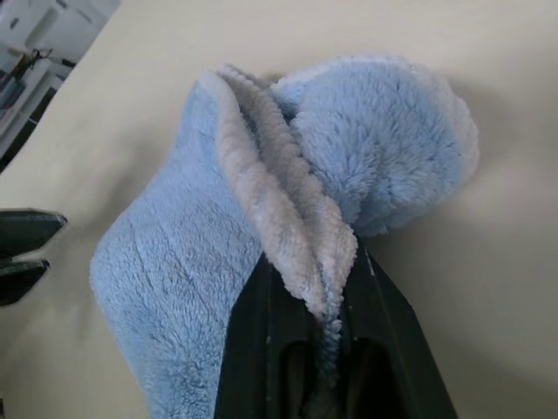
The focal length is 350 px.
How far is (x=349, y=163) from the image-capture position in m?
0.078

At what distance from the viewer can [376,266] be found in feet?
0.222

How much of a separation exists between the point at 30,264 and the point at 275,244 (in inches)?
5.88

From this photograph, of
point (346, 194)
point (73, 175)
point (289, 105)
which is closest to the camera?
point (346, 194)

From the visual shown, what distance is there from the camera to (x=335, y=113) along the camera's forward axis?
0.082m

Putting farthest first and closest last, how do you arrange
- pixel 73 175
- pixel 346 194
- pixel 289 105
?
pixel 73 175 → pixel 289 105 → pixel 346 194

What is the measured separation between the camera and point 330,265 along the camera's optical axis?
0.064 m

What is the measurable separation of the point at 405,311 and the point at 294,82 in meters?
0.077

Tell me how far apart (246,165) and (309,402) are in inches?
1.92

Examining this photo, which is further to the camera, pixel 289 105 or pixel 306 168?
pixel 289 105

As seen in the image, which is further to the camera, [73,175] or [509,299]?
[73,175]

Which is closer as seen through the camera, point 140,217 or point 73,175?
point 140,217

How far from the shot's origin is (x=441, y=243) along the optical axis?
0.090m

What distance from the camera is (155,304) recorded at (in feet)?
0.306

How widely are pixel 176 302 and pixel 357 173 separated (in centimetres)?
5.7

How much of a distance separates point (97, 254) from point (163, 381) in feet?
0.166

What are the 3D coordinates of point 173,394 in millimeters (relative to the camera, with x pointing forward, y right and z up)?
(83, -25, -45)

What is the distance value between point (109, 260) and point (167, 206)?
0.024 m

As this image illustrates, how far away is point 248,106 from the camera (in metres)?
0.105

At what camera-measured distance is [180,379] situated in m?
0.084

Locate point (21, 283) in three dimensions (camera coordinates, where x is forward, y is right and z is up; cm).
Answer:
(15.8, -11.8, -3.5)

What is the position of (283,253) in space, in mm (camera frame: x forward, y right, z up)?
(64, 2, -8)

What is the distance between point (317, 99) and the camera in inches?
3.47
